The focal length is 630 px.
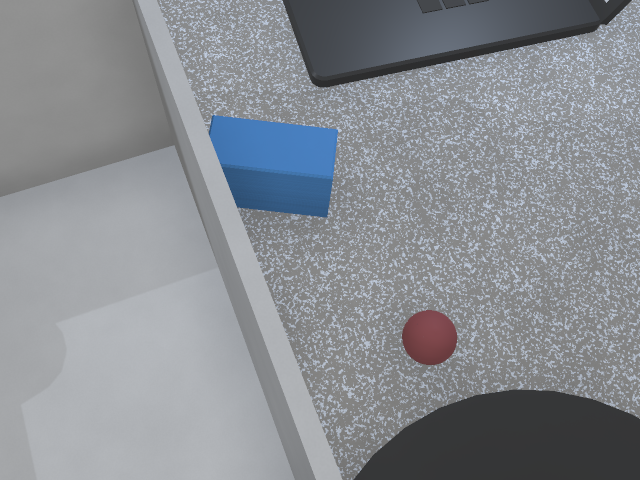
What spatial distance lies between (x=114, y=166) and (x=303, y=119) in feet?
0.433

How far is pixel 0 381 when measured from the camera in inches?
13.95

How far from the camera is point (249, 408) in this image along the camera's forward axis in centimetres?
35.6

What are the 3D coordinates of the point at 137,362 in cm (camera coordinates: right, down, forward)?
(-10.6, 7.1, 36.3)

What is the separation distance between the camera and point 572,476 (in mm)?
346

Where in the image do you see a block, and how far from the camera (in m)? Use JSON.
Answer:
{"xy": [276, 164], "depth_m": 0.363}

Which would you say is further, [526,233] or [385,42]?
[385,42]

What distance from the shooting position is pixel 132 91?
361mm

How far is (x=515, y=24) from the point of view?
471 millimetres

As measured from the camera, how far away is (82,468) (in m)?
0.338

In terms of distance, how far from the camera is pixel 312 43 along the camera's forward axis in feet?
1.487

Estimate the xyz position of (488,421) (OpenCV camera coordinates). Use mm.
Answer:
(94, 101, 350)

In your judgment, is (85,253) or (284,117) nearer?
(85,253)

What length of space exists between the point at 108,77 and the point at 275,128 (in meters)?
0.097

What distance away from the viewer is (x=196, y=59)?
0.457 m

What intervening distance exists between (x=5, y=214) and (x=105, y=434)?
0.155m

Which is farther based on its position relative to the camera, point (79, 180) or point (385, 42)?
point (385, 42)

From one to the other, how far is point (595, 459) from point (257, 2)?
15.28 inches
